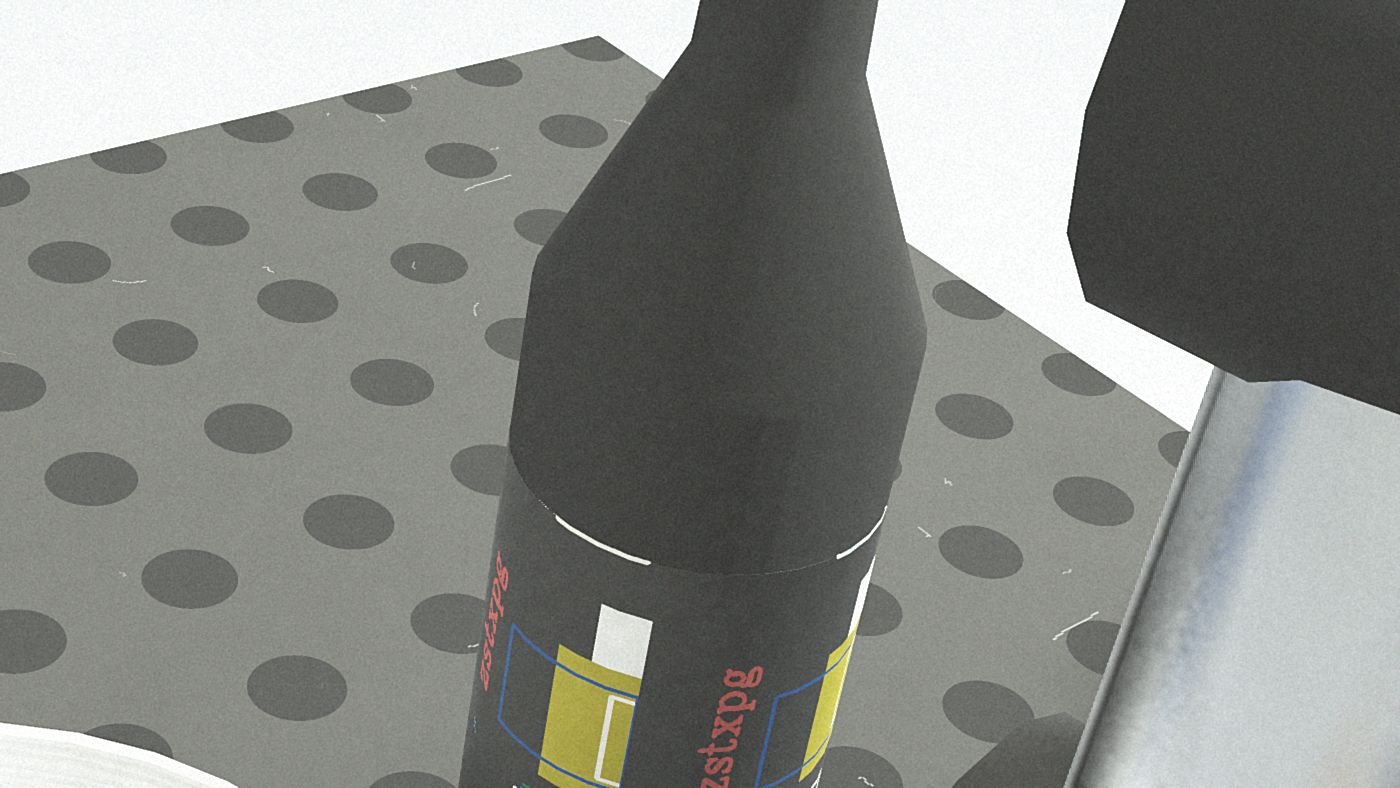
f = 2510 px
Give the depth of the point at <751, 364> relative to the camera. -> 44.4 cm
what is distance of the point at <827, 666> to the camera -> 49.7 cm
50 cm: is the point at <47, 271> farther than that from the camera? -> yes
